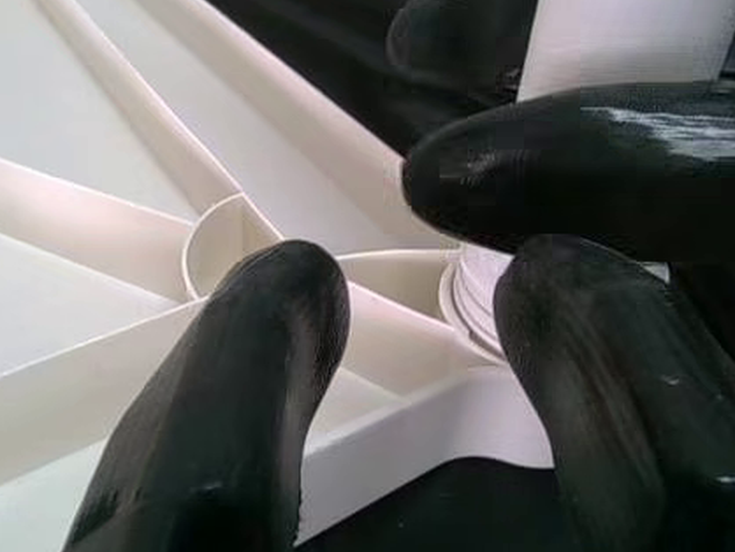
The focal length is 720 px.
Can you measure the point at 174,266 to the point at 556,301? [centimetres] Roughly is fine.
Around 10 centimetres, point to point.
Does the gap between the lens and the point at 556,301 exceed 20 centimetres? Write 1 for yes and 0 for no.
0
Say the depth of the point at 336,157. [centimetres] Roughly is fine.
About 20 centimetres from the camera.
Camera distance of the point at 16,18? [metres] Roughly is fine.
Roughly 0.29 metres.
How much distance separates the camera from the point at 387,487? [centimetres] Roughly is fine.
Looks like 13 centimetres.
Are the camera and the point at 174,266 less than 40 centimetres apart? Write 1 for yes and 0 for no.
1
